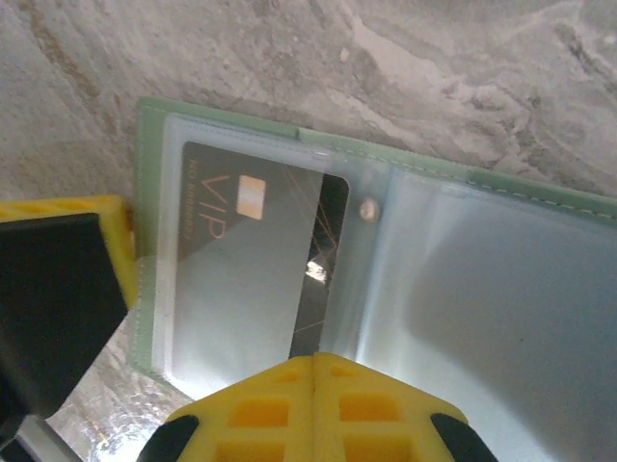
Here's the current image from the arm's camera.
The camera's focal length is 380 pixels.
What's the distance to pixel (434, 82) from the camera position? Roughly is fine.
The depth is 8 centimetres.
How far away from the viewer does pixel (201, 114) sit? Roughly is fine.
Approximately 12 centimetres.
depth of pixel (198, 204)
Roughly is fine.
It's roughly 12 centimetres from the lens.
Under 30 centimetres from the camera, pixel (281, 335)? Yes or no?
Yes
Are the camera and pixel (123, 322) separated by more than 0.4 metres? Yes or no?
No
